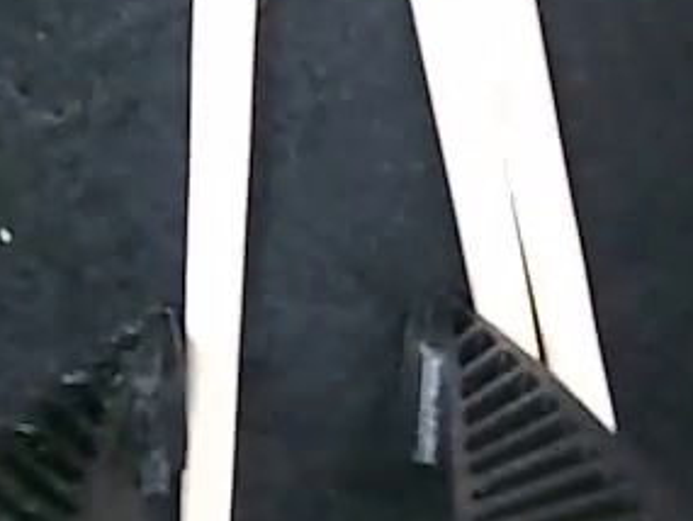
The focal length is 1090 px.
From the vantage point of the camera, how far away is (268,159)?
114mm

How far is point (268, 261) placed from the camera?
119 mm

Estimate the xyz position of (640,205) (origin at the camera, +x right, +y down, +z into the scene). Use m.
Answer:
(0.032, -0.006, 0.120)

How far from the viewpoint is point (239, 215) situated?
116 millimetres

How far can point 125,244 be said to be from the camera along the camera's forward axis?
0.381 feet

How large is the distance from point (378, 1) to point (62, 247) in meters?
0.042

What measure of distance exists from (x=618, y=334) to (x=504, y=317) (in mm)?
14

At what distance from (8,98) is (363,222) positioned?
0.127 feet

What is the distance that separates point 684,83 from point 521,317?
3.0cm

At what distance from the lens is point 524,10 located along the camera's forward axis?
0.109 meters

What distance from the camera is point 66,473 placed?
0.101m

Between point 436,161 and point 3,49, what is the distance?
45mm

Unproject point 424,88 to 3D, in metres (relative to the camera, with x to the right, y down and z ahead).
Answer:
(0.008, -0.018, 0.112)

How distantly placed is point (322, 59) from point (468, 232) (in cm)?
2.5

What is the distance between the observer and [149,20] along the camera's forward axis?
4.19 inches

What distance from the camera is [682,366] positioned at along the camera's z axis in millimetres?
129

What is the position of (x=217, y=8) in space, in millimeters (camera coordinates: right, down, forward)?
(-13, -25, 107)

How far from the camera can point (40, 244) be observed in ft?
0.379
